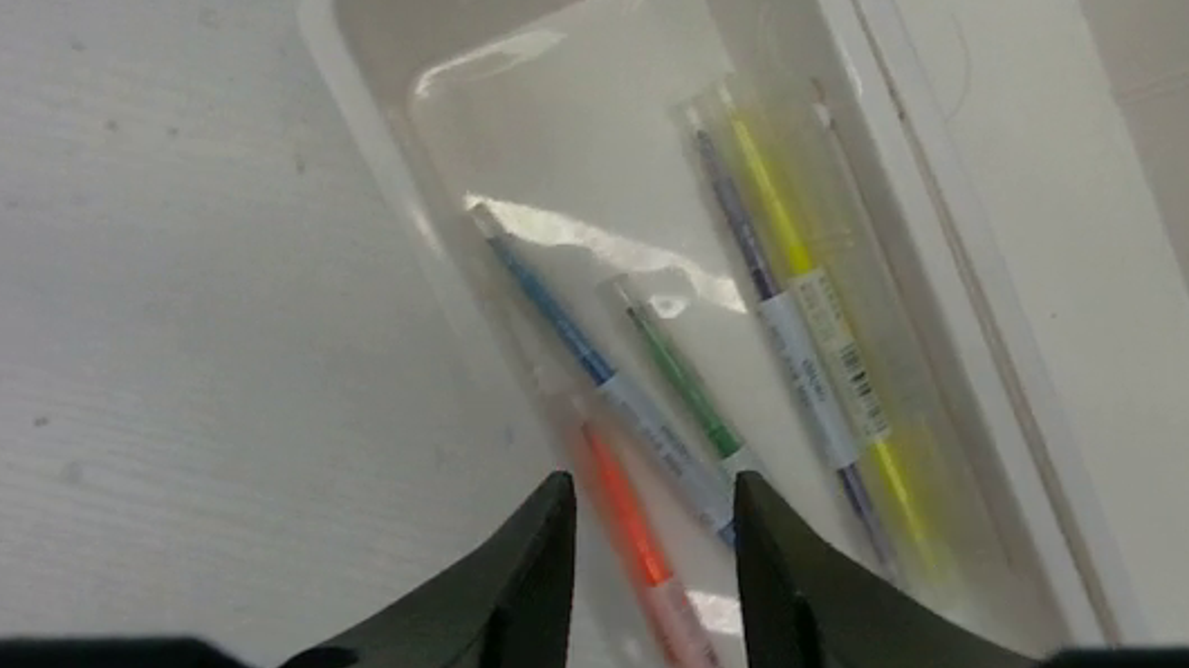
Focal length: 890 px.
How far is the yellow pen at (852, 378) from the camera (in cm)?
23.9
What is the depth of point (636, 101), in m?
0.222
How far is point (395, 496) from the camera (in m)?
0.226
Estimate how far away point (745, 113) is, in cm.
22.1
